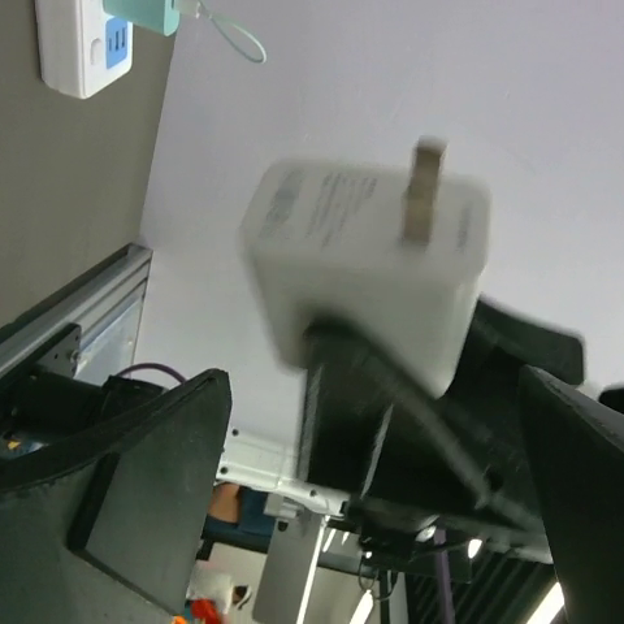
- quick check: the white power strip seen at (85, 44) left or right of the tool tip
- Left.
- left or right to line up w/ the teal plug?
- Left.
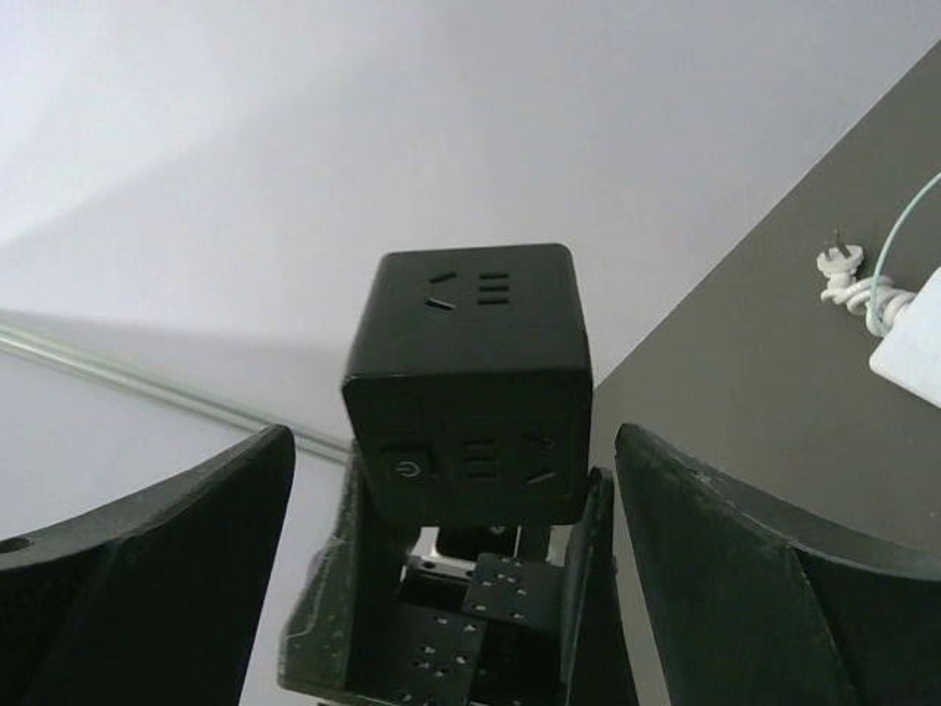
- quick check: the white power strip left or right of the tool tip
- Right.
